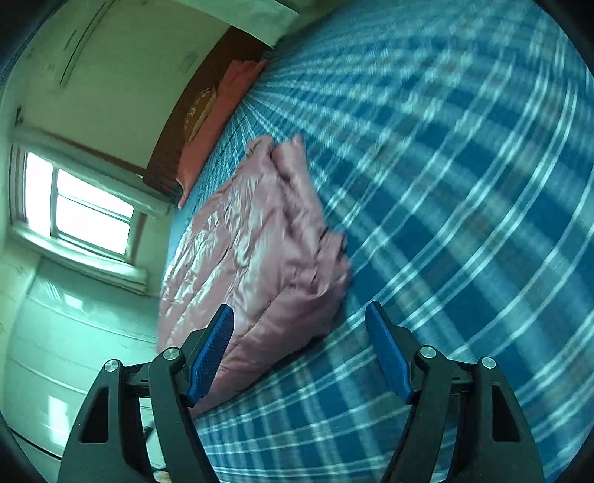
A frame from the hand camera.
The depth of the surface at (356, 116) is 187 mm.
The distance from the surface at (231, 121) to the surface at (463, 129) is 1061 mm.
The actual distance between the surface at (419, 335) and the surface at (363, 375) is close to 41 mm.
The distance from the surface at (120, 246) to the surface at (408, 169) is 2742 mm.
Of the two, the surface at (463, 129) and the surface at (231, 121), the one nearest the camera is the surface at (463, 129).
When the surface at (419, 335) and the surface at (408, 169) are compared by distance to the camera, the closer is the surface at (419, 335).
